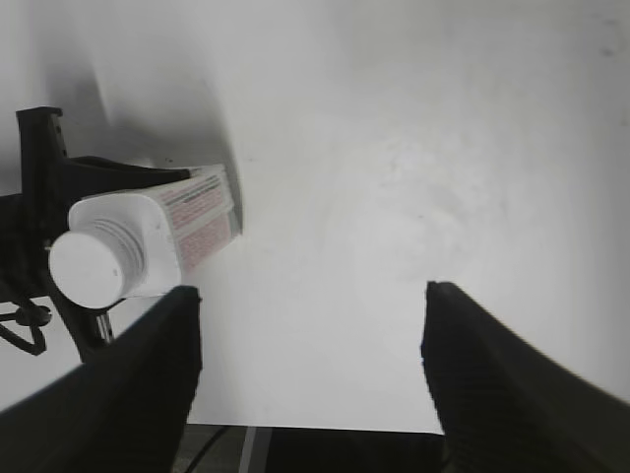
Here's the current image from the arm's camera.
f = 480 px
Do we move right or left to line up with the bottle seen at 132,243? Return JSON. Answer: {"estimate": "left"}
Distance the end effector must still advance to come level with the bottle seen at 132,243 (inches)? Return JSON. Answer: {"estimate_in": 4.5}
